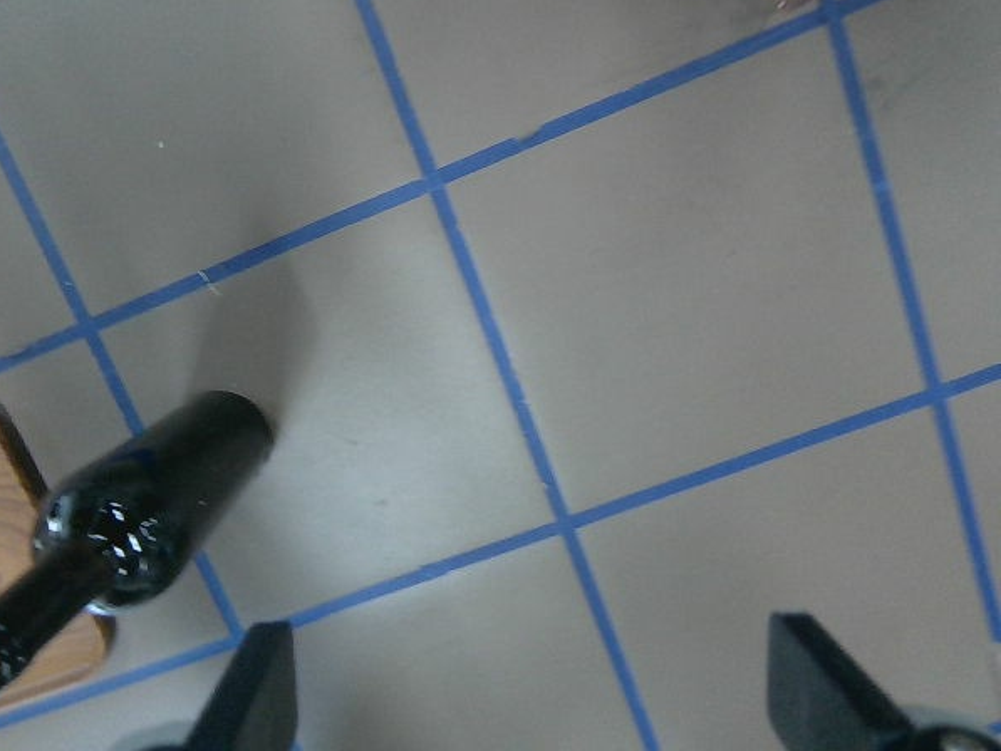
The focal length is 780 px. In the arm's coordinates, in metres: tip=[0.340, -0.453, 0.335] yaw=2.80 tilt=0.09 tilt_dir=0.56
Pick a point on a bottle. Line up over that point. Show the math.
Bottle: at (126, 520)
Spot straight below the gripper: (517, 354)
Gap right in the image ≈ -0.174 m
Gap up in the image ≈ -0.043 m
Image right, in the arm's axes = (cos(yaw), sin(yaw)) = (cos(2.80), sin(2.80)) = (-0.942, 0.335)
Image up, in the arm's axes = (-sin(yaw), cos(yaw)) = (-0.335, -0.942)
Move = gap right × image right + gap up × image up = -0.174 × (-0.942, 0.335) + (-0.043) × (-0.335, -0.942) = (0.178, -0.018) m
New position = tip + move = (0.340, -0.453) + (0.178, -0.018) = (0.518, -0.471) m
Length of the move = √(0.178² + (-0.018)²) = 0.179 m
Lined up already (within 0.02 m)? 0.179 ≥ 0.02, so no
